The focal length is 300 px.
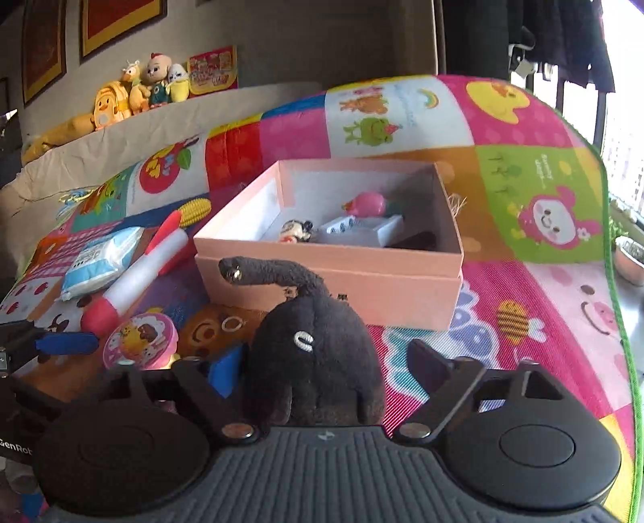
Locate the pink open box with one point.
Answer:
[330,276]

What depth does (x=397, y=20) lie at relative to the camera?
591 millimetres

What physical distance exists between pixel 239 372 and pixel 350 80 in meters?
1.194

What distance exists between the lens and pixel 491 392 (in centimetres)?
7.5

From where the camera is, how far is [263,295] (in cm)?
22.5

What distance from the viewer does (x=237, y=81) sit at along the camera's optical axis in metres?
1.045

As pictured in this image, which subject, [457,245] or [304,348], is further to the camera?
[457,245]

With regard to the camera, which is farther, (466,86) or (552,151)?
(466,86)

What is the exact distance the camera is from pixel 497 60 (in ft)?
2.152

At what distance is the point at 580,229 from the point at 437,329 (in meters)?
0.293

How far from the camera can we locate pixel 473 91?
1.215ft

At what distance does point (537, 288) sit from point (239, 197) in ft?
1.002

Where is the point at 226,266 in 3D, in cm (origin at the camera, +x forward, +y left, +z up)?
(14.3, 4.9, 0.2)

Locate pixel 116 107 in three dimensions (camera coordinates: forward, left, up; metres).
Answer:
(1.054, 1.043, 0.815)

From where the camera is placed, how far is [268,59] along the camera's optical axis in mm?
990

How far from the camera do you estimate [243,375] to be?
4.50 inches

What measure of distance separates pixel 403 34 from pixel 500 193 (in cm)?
54.4

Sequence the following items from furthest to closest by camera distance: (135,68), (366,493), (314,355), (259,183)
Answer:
1. (135,68)
2. (259,183)
3. (314,355)
4. (366,493)

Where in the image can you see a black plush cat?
(313,355)
